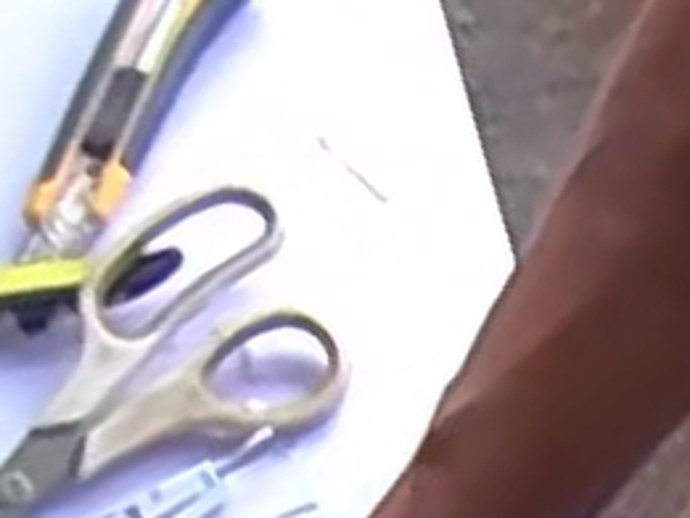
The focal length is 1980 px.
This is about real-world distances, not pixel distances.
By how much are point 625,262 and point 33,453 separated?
0.761 feet

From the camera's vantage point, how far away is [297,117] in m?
0.695

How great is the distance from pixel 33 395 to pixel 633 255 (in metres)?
0.258

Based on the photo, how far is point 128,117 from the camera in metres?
0.684

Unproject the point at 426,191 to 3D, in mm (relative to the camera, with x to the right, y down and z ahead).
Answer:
(28, -23, 684)

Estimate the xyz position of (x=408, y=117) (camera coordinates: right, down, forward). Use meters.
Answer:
(0.022, -0.050, 0.697)

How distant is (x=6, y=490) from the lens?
23.84 inches

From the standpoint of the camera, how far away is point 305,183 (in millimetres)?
680

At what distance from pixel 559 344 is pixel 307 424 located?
18.5 centimetres

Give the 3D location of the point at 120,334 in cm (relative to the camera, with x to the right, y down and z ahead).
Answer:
(-7.0, 2.4, 63.6)

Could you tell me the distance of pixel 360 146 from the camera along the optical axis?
69.0 centimetres

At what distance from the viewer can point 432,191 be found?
0.684 m

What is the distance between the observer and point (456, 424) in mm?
448

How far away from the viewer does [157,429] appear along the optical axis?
0.614 m

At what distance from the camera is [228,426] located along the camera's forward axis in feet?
2.022

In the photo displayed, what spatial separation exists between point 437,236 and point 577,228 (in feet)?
0.753
